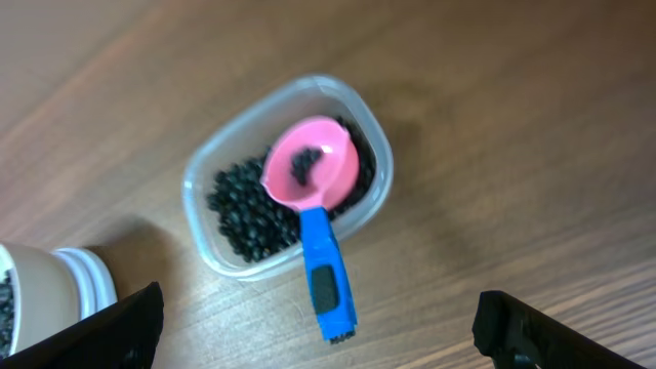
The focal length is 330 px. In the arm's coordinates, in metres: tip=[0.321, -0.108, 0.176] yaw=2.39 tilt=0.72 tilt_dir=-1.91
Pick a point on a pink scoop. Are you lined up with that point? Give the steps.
Pink scoop: at (318, 132)
Going straight down, the gripper lands at: (402, 276)
Offset right in the image ≈ -0.057 m
Offset up in the image ≈ 0.112 m
Image right, in the arm's axes = (cos(yaw), sin(yaw)) = (cos(2.39), sin(2.39)) = (-0.731, 0.683)
Image up, in the arm's axes = (-sin(yaw), cos(yaw)) = (-0.683, -0.731)
Move = offset right × image right + offset up × image up = -0.057 × (-0.731, 0.683) + 0.112 × (-0.683, -0.731) = (-0.035, -0.121) m
Goal = tip + move = (0.321, -0.108) + (-0.035, -0.121) = (0.286, -0.229) m
Length of the move = √((-0.035)² + (-0.121)²) = 0.126 m
Lined up (within 0.02 m)? 0.126 ≥ 0.02, so no
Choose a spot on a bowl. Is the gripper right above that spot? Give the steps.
Bowl: at (315, 95)
Going straight down, the gripper lands at: (402, 276)
Offset right in the image ≈ -0.051 m
Offset up in the image ≈ 0.134 m
Image right, in the arm's axes = (cos(yaw), sin(yaw)) = (cos(2.39), sin(2.39)) = (-0.731, 0.683)
Image up, in the arm's axes = (-sin(yaw), cos(yaw)) = (-0.683, -0.731)
Move = offset right × image right + offset up × image up = -0.051 × (-0.731, 0.683) + 0.134 × (-0.683, -0.731) = (-0.054, -0.133) m
Goal = tip + move = (0.321, -0.108) + (-0.054, -0.133) = (0.267, -0.241) m
Length of the move = √((-0.054)² + (-0.133)²) = 0.144 m
Lined up (within 0.02 m)? 0.144 ≥ 0.02, so no
